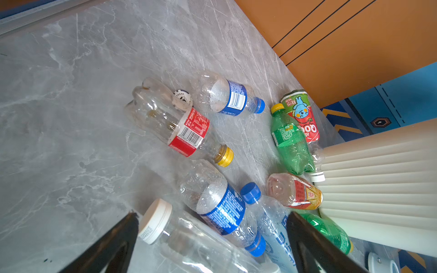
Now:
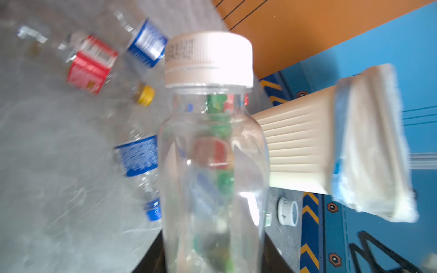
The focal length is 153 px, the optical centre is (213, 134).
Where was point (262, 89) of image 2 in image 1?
[325, 118]
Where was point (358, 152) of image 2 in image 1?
out of view
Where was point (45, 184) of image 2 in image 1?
hidden
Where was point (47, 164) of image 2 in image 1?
hidden
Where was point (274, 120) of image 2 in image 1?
[357, 157]
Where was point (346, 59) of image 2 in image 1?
out of view
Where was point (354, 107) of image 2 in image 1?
out of view
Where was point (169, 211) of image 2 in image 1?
moved
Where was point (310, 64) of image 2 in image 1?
[389, 88]
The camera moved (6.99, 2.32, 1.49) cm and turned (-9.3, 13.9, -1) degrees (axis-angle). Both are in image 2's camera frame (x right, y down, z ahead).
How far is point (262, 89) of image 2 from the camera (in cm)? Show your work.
Same point in image 1: (325, 118)
Lens distortion: small
Without the rotation = (325, 118) rotated by (9.3, -13.9, 1) degrees = (278, 97)
Parallax in x = 278 - 262 = 16 px
Pixels from centre = 278 - 213 = 65 px
Depth = (focal length * move right - pixels from centre * move ahead) / parallax = (153 * 6.99 - 65 * 1.49) / 16 = (1069.47 - 96.85) / 16 = 972.62 / 16 = 60.8 cm
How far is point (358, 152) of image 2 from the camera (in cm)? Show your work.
Same point in image 1: out of view, so can't triangulate
Depth by eye ≈ 25.0 cm
